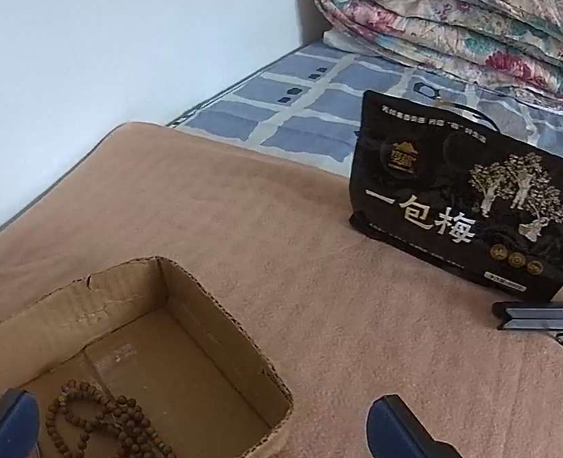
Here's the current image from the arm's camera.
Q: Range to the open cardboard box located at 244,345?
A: 0.258 metres
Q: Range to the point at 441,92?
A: 0.834 metres
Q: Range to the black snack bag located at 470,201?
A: 0.359 metres
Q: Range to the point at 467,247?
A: 0.372 metres
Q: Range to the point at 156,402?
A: 0.272 metres
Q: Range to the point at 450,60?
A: 0.903 metres
